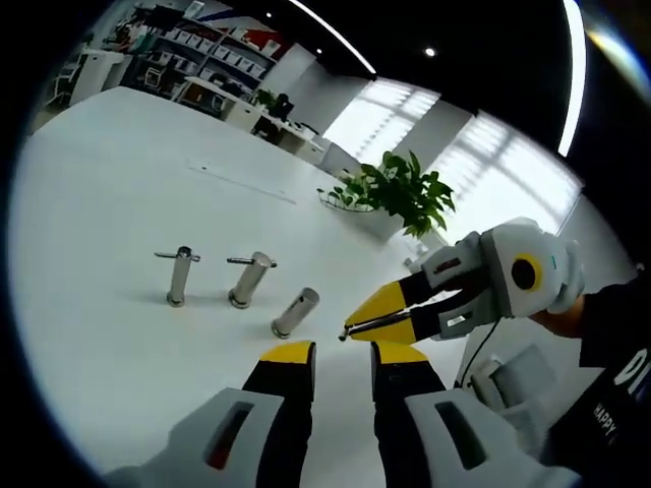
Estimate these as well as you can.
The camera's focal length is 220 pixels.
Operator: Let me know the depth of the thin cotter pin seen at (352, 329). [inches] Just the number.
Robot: 6.2
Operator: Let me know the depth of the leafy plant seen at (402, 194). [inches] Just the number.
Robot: 29.2
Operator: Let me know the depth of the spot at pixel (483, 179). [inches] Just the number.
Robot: 80.5
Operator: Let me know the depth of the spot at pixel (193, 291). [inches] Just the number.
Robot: 6.9
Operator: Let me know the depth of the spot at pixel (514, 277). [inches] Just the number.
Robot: 4.4
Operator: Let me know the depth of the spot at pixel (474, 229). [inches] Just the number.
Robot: 81.0
